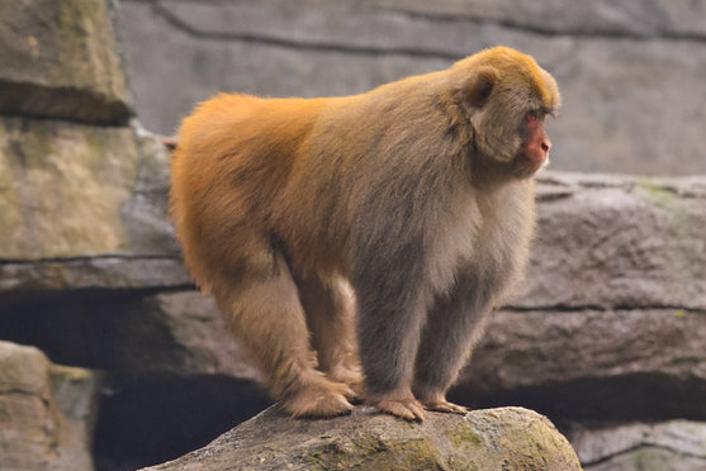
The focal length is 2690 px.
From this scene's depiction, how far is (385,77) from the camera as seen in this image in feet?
87.3

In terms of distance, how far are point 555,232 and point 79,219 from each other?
2.91 meters

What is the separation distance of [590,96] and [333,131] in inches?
708

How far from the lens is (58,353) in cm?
1781

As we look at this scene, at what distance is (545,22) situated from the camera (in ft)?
90.5

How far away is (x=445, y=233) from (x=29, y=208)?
23.5ft

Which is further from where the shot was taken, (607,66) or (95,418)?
(607,66)

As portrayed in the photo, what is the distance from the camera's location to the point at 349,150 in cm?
988

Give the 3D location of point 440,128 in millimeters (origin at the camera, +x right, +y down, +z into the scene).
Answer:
(311, -380, 9570)

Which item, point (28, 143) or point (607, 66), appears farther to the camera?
point (607, 66)

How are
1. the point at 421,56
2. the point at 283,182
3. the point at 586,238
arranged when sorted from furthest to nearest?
the point at 421,56 > the point at 586,238 > the point at 283,182

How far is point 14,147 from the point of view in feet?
53.8

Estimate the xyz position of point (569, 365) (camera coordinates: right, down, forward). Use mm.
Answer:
(1296, 777, 16116)

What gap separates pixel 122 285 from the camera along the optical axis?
649 inches

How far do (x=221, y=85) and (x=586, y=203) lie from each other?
10135mm

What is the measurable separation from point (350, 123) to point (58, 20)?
6730 millimetres

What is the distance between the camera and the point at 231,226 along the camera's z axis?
34.4ft

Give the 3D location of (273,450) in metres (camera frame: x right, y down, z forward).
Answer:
(-0.28, 0.75, 9.39)

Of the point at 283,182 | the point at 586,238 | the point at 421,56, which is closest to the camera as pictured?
the point at 283,182

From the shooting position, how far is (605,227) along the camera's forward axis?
639 inches

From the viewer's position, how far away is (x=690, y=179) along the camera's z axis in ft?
55.3

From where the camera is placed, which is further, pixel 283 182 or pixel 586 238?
pixel 586 238

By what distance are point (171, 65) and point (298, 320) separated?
15.6m
